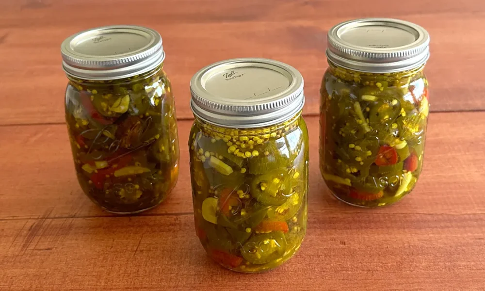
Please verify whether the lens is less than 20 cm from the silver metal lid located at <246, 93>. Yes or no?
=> No.
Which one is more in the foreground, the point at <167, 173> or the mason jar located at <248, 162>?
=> The mason jar located at <248, 162>.
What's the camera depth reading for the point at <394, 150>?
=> Roughly 57.7 cm.
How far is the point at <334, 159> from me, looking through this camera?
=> Roughly 60.1 cm.
